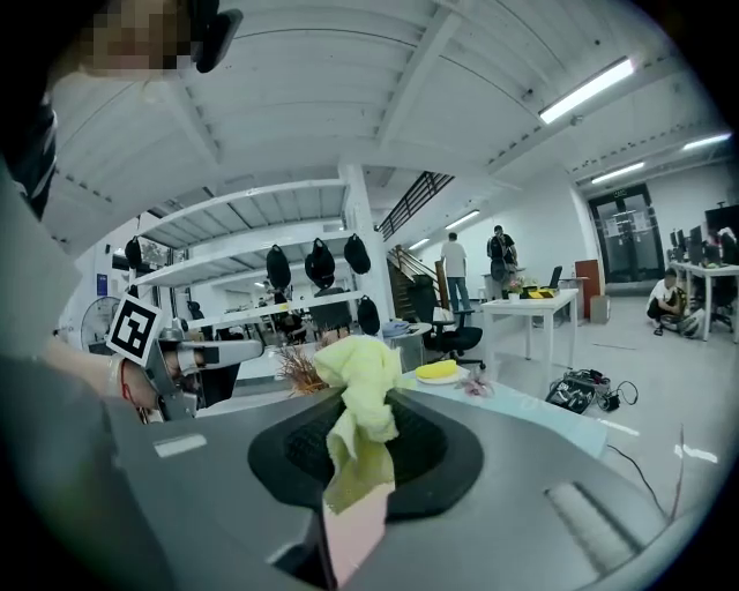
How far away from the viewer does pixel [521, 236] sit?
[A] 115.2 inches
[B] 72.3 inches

A

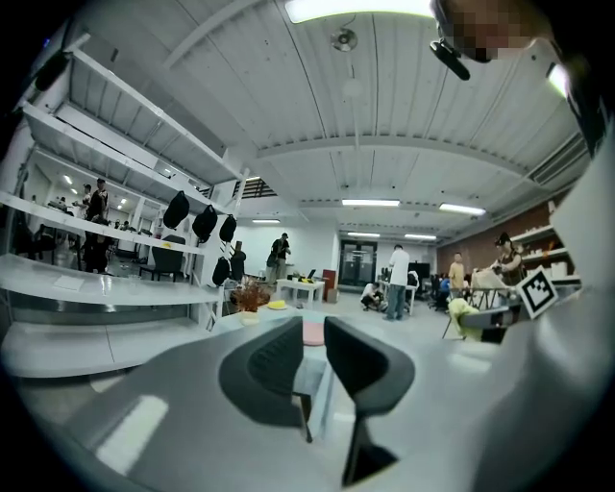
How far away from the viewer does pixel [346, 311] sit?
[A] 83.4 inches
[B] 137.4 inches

B

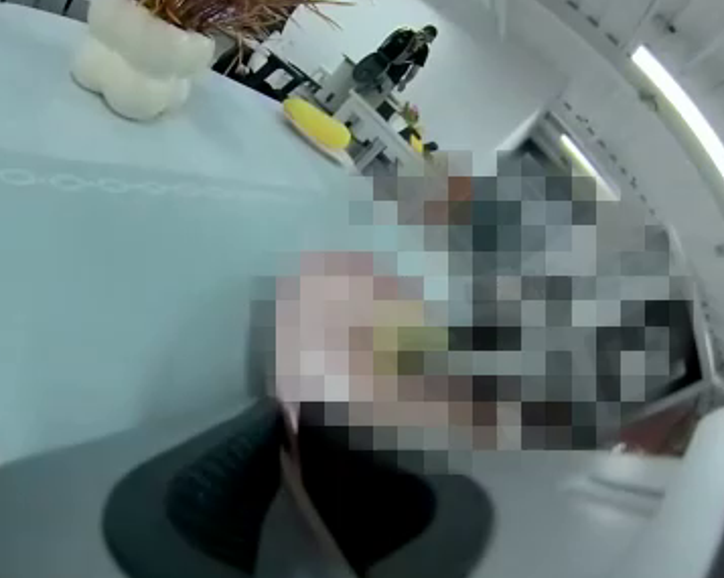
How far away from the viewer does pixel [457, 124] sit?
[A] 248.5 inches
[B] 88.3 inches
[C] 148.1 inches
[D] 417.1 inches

C

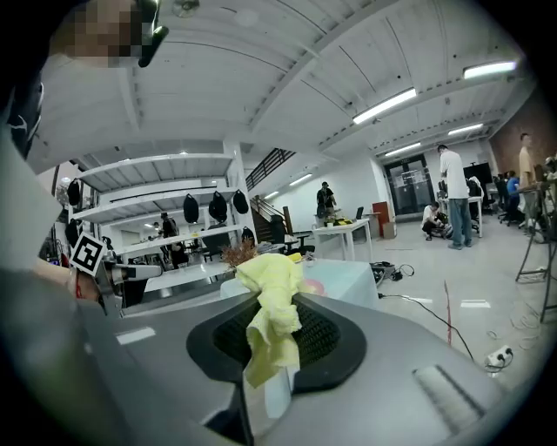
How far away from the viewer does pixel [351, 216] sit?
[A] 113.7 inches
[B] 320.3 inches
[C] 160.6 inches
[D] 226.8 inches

C

